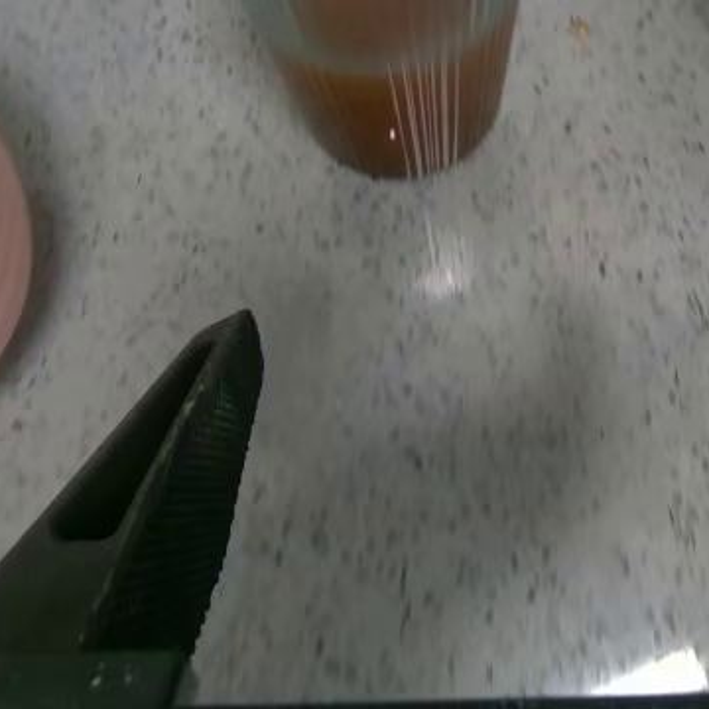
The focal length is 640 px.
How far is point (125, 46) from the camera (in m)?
0.236
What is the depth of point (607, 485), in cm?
19.2
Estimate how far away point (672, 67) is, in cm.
22.6
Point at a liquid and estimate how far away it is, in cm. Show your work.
Pixel: (398, 119)
Edge pixels: (290, 88), (501, 88)
Apparent span = 501 - 290 = 211 px
Real span ≈ 6.3 cm
Distance = focal length * real span / apparent span = 640 * 6.3 / 211 = 19.1 cm
